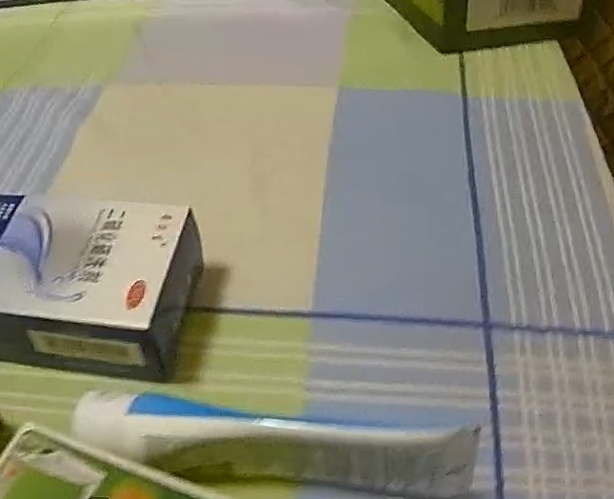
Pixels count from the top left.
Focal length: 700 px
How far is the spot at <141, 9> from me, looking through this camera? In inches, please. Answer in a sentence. The estimated depth of the spot at <141, 9> from the camera is 20.0 in.
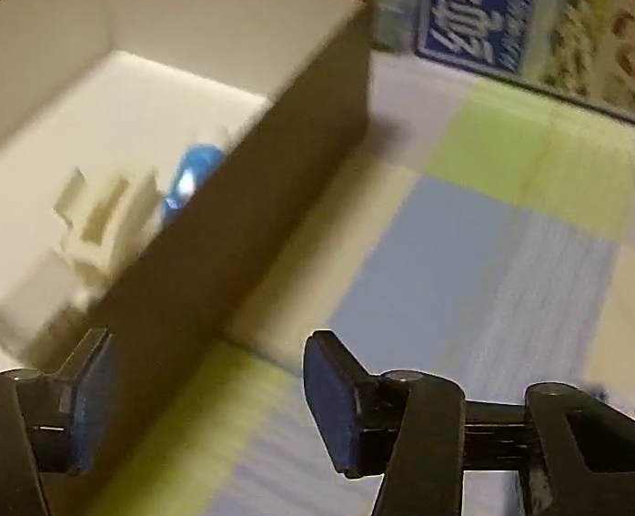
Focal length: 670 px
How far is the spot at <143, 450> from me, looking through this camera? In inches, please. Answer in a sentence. The estimated depth of the spot at <143, 450> from the camera is 13.1 in.
